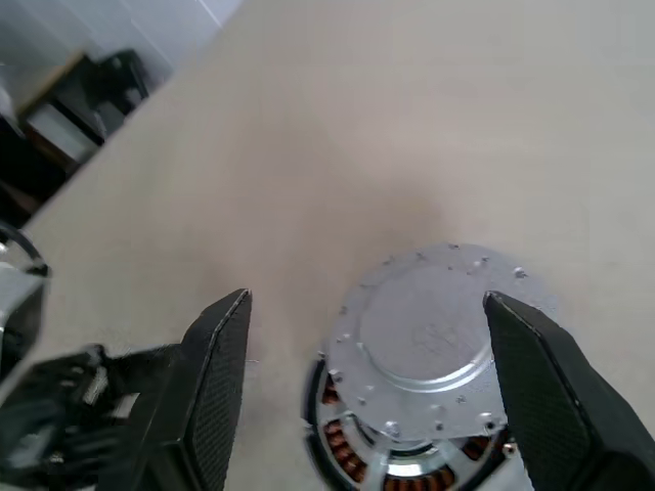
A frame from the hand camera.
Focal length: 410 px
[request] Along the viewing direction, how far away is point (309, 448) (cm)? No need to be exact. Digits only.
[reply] 17
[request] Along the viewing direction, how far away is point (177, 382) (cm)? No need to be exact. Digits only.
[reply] 7
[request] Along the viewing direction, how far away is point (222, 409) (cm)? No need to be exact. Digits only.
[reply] 8
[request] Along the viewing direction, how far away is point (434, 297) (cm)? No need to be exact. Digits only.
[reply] 15
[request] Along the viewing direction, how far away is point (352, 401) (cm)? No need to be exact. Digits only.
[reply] 14
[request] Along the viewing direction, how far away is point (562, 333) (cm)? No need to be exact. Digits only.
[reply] 8
